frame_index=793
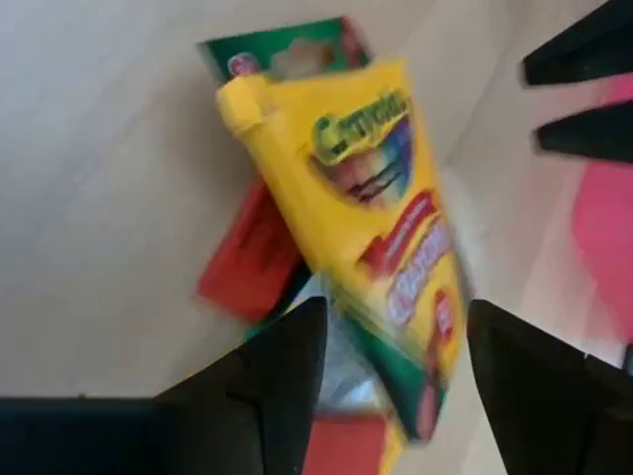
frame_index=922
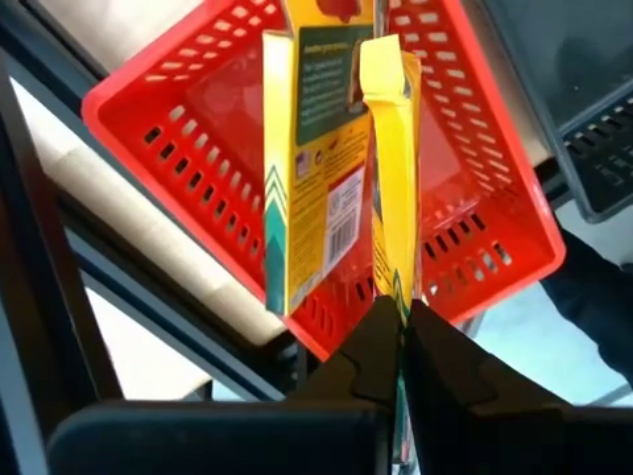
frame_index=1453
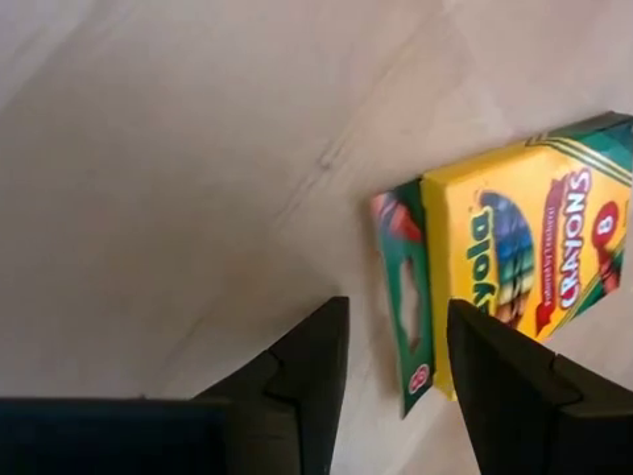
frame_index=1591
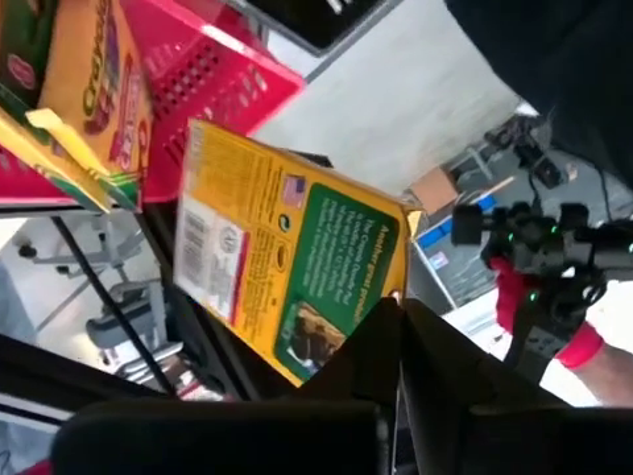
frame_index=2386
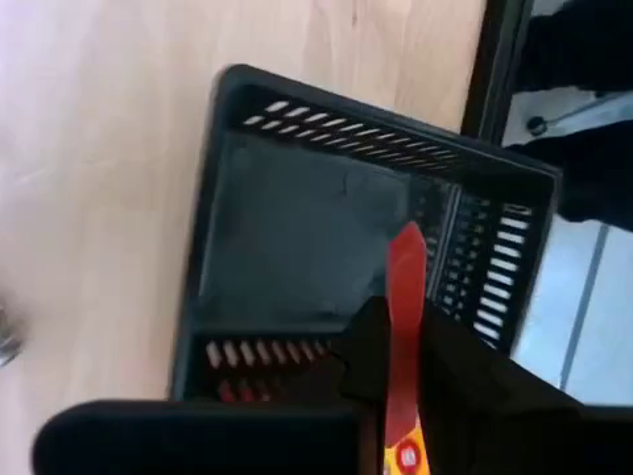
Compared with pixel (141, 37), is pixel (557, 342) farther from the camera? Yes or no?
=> yes
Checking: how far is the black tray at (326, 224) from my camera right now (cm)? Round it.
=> 20
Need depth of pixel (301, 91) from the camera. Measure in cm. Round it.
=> 13
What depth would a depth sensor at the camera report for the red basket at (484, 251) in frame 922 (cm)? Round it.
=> 20
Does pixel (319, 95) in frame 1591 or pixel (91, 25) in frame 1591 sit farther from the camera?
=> pixel (319, 95) in frame 1591
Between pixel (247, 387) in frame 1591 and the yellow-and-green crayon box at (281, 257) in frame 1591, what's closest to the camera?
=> yellow-and-green crayon box at (281, 257) in frame 1591
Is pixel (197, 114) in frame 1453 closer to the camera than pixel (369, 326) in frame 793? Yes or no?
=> yes
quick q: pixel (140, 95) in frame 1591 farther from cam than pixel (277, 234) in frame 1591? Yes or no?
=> yes
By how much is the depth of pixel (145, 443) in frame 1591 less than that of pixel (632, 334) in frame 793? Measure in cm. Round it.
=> 28
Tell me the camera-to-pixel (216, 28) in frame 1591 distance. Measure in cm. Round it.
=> 16
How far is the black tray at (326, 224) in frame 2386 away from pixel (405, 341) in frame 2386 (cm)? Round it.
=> 12
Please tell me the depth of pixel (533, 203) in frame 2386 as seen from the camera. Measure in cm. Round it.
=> 19
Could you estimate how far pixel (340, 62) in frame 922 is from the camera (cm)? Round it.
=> 14
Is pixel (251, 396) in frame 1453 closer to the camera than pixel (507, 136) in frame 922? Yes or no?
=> yes
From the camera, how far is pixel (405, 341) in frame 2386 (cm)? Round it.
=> 9
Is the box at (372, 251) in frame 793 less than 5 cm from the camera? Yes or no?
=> no
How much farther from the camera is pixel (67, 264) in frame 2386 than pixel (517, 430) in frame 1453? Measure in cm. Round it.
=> 10
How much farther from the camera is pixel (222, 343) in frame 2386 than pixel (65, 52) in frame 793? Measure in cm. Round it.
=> 10
